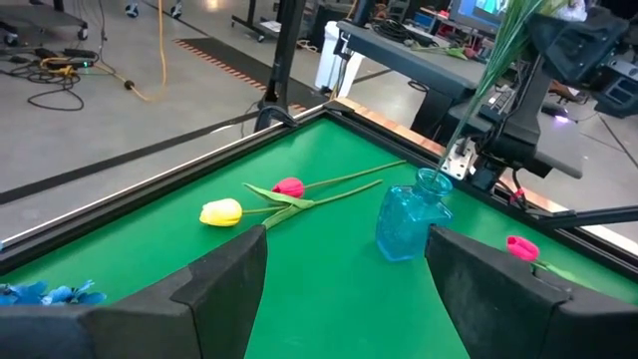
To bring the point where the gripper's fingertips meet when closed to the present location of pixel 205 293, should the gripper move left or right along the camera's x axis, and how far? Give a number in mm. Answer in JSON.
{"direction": "left", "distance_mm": 32}

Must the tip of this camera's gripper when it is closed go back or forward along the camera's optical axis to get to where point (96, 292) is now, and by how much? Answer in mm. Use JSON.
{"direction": "forward", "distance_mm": 156}

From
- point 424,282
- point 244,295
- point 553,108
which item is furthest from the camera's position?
point 553,108

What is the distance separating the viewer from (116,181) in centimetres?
153.8

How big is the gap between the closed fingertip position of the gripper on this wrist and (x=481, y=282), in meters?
0.043

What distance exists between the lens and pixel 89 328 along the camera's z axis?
0.113 ft

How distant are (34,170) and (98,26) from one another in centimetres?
214.1

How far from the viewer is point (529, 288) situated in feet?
0.209

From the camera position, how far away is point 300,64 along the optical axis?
373.3 centimetres

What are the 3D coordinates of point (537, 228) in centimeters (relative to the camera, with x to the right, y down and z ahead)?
(41.7, 9.0, 61.9)

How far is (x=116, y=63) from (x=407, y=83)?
10.834 ft

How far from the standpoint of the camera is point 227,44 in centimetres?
358.3

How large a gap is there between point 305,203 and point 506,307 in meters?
0.401

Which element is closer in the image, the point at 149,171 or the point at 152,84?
the point at 149,171

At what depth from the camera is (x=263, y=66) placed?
3.367 meters

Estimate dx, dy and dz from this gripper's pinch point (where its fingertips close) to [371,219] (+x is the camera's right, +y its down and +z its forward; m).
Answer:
(0.066, 0.038, 0.386)

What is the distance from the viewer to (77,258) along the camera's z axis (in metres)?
0.314

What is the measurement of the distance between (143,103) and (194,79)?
0.628 m

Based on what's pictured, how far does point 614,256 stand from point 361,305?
0.562 m

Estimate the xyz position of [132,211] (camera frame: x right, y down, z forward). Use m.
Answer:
(-0.223, 0.034, 0.376)

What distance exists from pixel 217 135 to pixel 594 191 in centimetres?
342.9

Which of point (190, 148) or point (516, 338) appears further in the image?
point (190, 148)

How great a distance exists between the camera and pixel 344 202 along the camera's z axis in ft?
1.679

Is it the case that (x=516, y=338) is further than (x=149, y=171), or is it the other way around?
(x=149, y=171)

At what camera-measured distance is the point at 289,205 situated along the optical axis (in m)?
0.449

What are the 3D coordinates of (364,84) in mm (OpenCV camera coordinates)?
(491, -1139, 3739)

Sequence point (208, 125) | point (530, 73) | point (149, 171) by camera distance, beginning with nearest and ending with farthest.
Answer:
point (530, 73)
point (149, 171)
point (208, 125)
